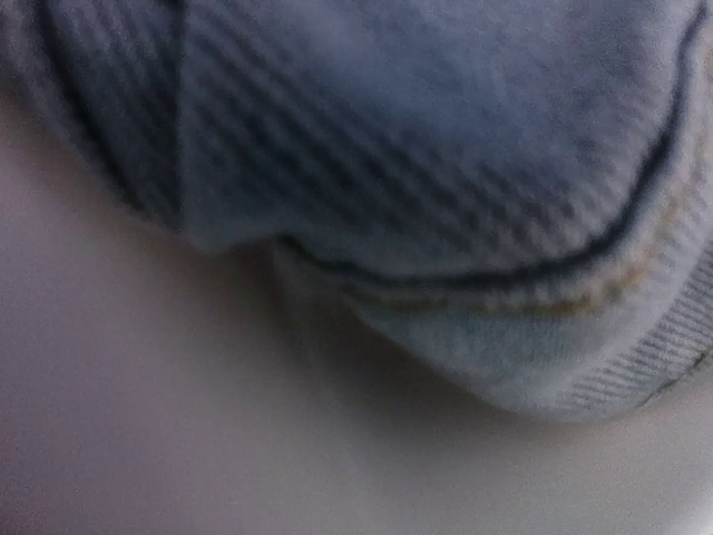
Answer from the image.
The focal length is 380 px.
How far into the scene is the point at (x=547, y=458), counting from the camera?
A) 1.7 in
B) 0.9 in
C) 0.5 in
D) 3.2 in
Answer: A
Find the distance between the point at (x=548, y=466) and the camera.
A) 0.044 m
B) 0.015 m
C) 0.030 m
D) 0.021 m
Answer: A
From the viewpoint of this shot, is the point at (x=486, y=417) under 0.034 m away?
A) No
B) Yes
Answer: A
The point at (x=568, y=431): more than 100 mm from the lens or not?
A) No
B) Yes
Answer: A
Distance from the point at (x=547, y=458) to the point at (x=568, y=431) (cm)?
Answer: 0.5 cm
